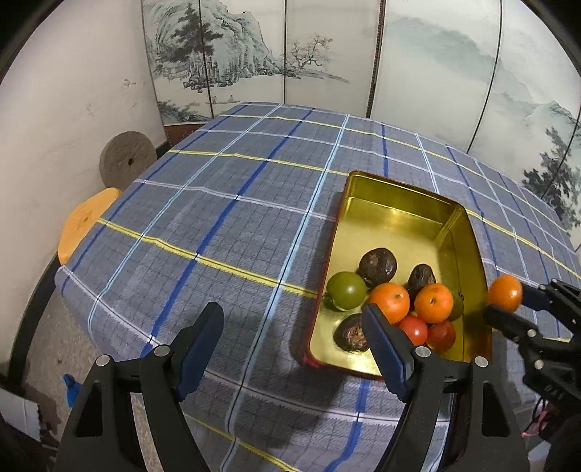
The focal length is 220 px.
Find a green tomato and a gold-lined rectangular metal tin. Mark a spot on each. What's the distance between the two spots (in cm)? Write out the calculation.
Green tomato: pixel (345, 287), depth ~ 18.6 cm
Gold-lined rectangular metal tin: pixel (420, 225), depth ~ 27.8 cm
Difference across the image ~ 15.1 cm
Depth difference = 27.8 - 18.6 = 9.2 cm
Straight-line distance = sqrt(difference across the image**2 + depth difference**2) = sqrt(15.1**2 + 9.2**2) = 17.7 cm
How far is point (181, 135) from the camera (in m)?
1.384
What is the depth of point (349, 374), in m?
0.132
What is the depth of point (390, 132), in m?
0.488
